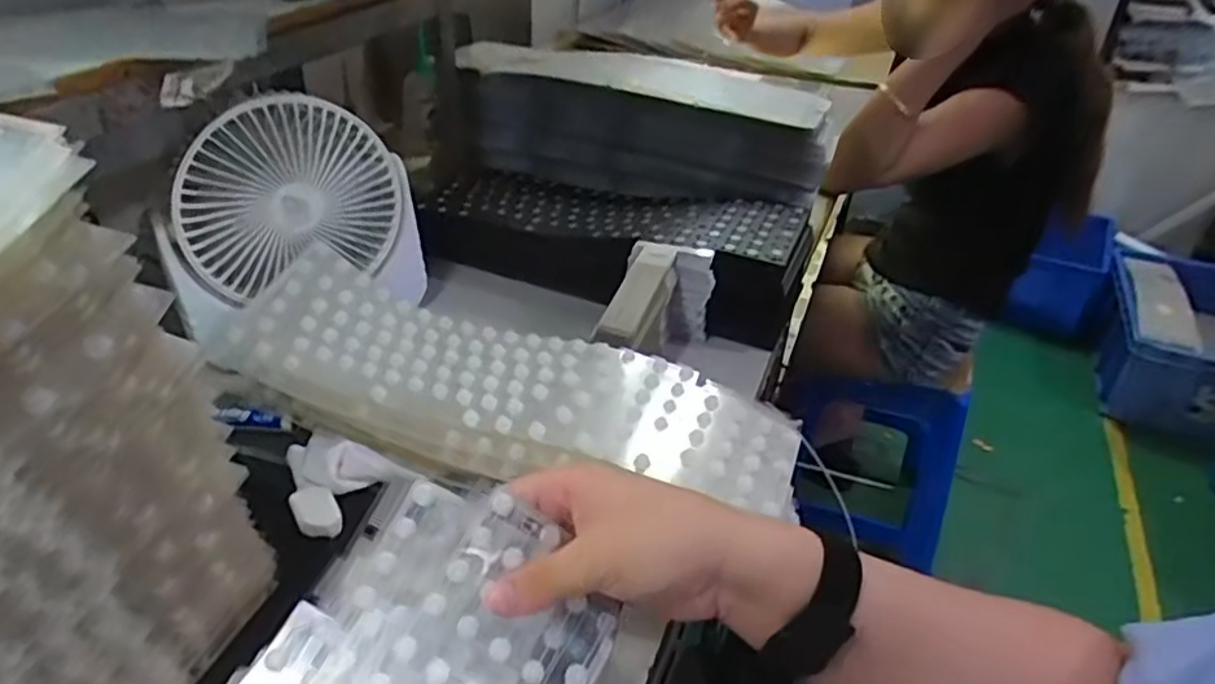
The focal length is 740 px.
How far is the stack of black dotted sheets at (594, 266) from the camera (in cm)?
70.9
